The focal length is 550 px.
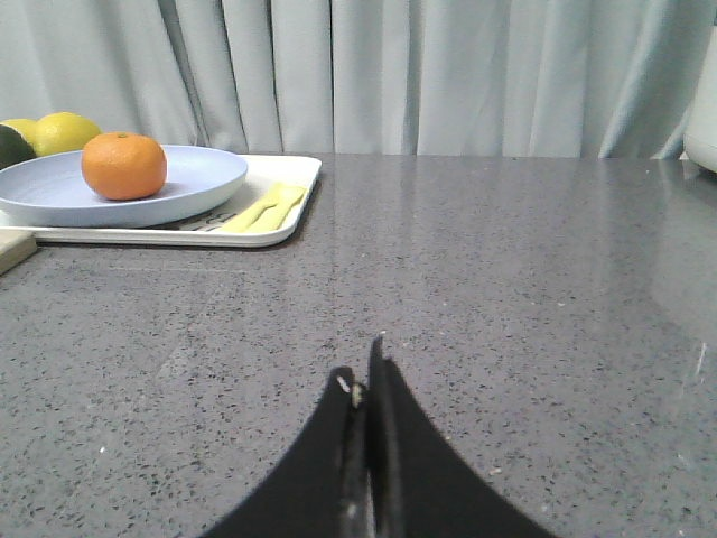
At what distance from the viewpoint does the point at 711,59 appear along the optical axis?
23.95 inches

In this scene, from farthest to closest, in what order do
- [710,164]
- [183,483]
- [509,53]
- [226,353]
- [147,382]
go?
[509,53], [710,164], [226,353], [147,382], [183,483]

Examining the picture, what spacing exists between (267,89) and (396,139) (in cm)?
18.6

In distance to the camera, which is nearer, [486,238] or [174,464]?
[174,464]

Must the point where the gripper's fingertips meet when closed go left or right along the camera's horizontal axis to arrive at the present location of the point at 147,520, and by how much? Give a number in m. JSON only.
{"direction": "left", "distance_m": 0.078}

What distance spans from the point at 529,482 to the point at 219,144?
659 millimetres

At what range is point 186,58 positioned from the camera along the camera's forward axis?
0.731 m

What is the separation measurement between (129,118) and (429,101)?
1.353 feet

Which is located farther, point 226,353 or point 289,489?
point 226,353

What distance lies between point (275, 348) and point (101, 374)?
8.8 cm

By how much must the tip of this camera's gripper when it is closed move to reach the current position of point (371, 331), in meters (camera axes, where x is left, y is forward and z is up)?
(-0.007, 0.205, -0.012)

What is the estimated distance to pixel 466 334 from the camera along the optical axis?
319 millimetres

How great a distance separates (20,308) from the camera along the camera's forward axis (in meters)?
0.348

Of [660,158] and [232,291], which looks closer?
[232,291]

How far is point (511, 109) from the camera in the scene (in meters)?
0.724

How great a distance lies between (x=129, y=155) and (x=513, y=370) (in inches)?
15.07

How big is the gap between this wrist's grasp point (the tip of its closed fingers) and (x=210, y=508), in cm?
12.3

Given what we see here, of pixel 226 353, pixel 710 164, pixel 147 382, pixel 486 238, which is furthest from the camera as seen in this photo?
pixel 710 164

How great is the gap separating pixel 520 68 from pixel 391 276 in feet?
1.438

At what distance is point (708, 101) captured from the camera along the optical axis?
60.1 cm

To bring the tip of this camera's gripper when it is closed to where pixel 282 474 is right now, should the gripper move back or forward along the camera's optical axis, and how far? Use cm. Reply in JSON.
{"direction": "back", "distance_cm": 4.1}

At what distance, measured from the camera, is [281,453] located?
231 mm

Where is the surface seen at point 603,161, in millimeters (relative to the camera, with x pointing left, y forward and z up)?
(-311, 696, 118)

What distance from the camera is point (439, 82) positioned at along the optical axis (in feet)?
2.316

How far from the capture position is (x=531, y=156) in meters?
0.730

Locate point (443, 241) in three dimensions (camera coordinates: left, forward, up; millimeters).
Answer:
(-73, 454, 12)

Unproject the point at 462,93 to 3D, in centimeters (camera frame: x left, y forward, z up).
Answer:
(-13.9, 71.5, 21.0)
